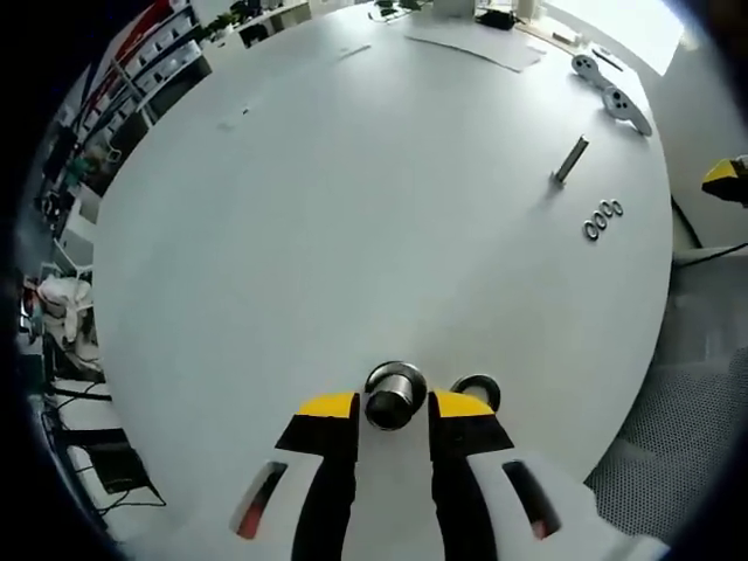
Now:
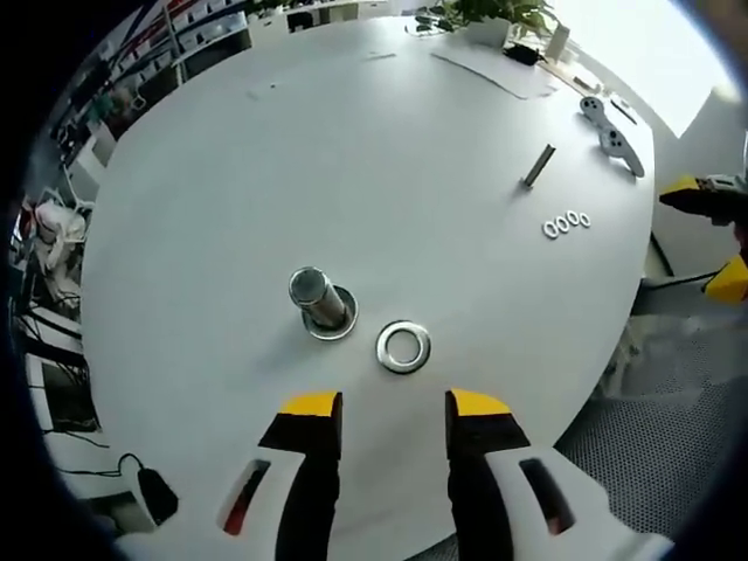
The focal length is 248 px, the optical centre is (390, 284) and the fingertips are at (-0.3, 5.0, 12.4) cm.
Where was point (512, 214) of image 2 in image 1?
[551, 219]
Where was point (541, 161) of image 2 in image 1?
[574, 156]
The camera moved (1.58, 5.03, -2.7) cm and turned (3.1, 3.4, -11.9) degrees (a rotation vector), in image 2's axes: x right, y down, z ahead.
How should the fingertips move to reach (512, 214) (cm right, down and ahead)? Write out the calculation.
Same point in image 1: (551, 219)
Lens distortion: too large to triangulate
Depth: about 20.5 cm
Right of the camera: about 11.4 cm
Down from the camera: about -6.5 cm
From the fingertips = (right, down, depth) - fingertips = (11.4, -6.5, 20.5) - (-0.3, 5.0, 12.4) = (11.7, -11.5, 8.1) cm
Between the fingers? no
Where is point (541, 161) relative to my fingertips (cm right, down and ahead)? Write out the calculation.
Same point in image 1: (574, 156)
Lens distortion: too large to triangulate
Depth: about 18.2 cm
Right of the camera: about 14.4 cm
Down from the camera: about -11.6 cm
From the fingertips = (right, down, depth) - fingertips = (14.4, -11.6, 18.2) - (-0.3, 5.0, 12.4) = (14.7, -16.6, 5.8) cm
Between the fingers? no
